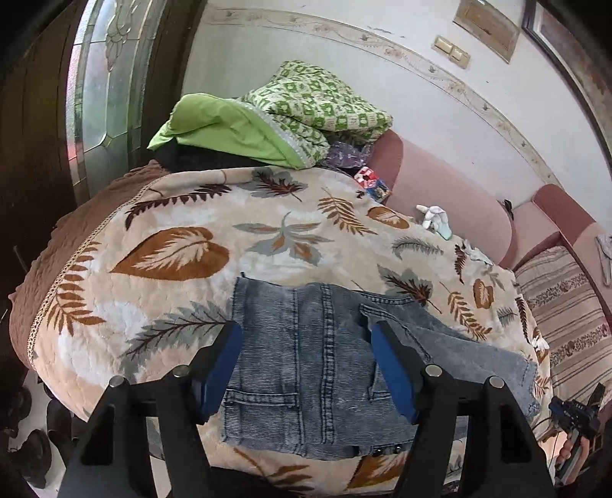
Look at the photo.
green quilt position in the image ... [275, 118]
the spot at pixel [494, 283] camera distance ... 0.618 m
the blanket at [183, 245] observed depth ... 0.303 m
white glove pixel ... [434, 216]
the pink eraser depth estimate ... no pink eraser in this image
sensor-to-spot at pixel [241, 234] distance ... 0.372 m
